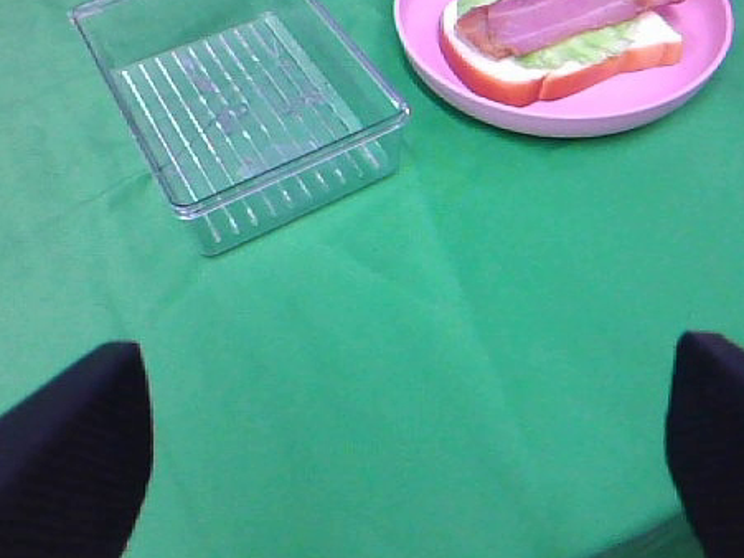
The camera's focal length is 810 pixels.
[INFO] the sandwich seen at (546,22) approach-axis distance ahead of gripper: 0.403 m.
[INFO] the sandwich seen at (546,22) horizontal offset from tool tip: 0.093 m right.
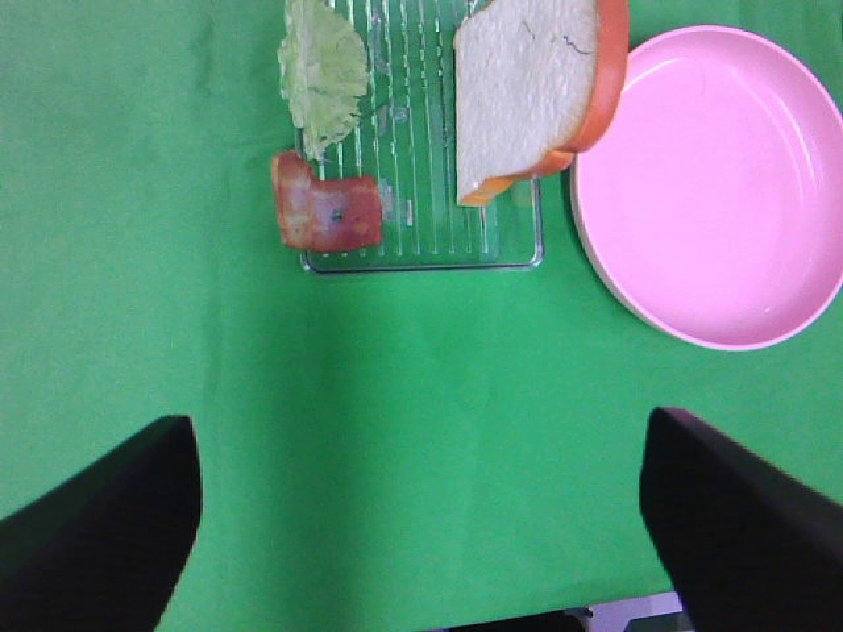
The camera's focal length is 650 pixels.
[INFO] the bread seen at (540,62) approach-axis distance ahead of gripper: 0.237 m.
[INFO] the bread seen at (540,62) horizontal offset from tool tip: 0.063 m right.
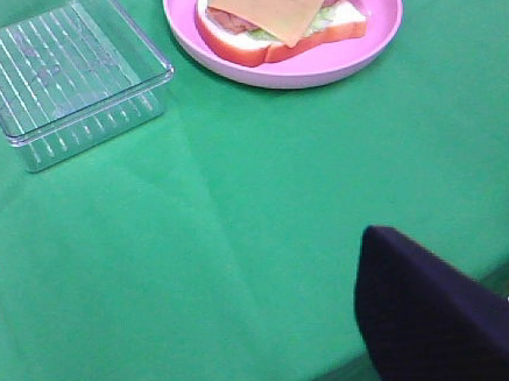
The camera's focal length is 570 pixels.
[INFO] the sandwich seen at (270,7) approach-axis distance ahead of gripper: 0.405 m.
[INFO] the sandwich seen at (270,7) horizontal offset from tool tip: 0.093 m right.
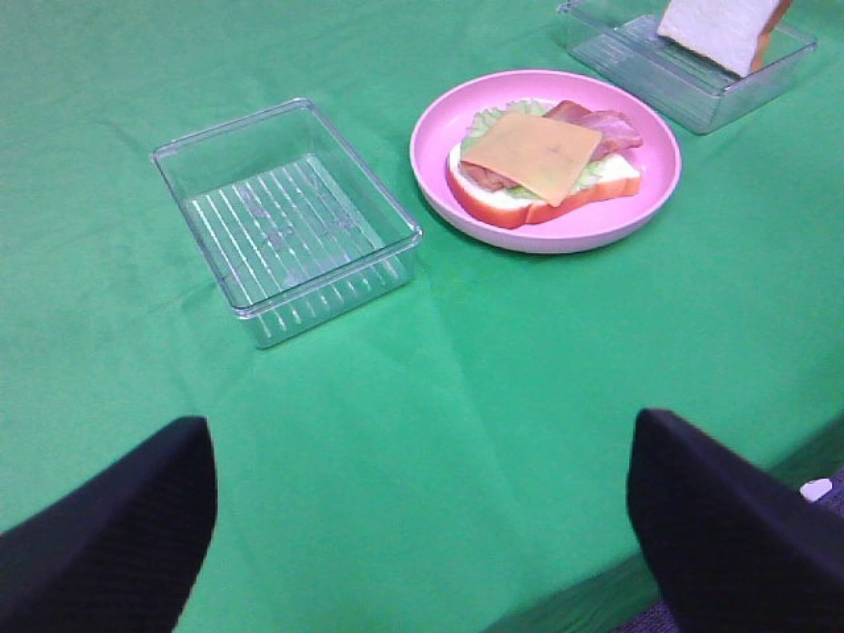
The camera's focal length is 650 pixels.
[INFO] the sandwich seen at (532,161) approach-axis distance ahead of gripper: 0.405 m.
[INFO] the sandwich seen at (532,161) horizontal offset from tool tip: 0.093 m right.
